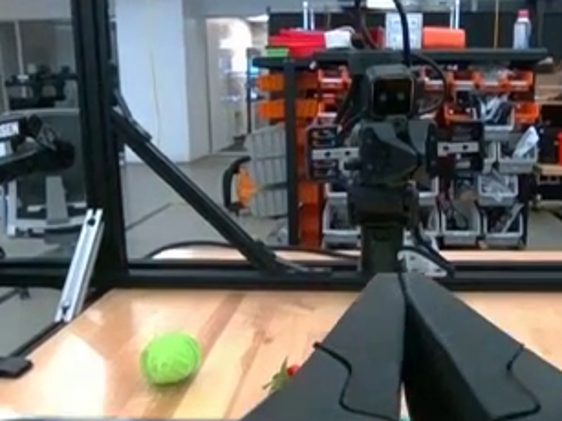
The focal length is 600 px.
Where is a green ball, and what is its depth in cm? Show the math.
Pixel: (172, 356)
Endpoints: (141, 357), (200, 357)
Size in the image = 200 - 141 = 59 px
Physical size: about 5.1 cm
Depth = focal length * physical size / size in the image = 600 * 5.1 / 59 = 51.9 cm
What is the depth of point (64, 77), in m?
3.654
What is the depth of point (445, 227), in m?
2.415
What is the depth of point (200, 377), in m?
0.551
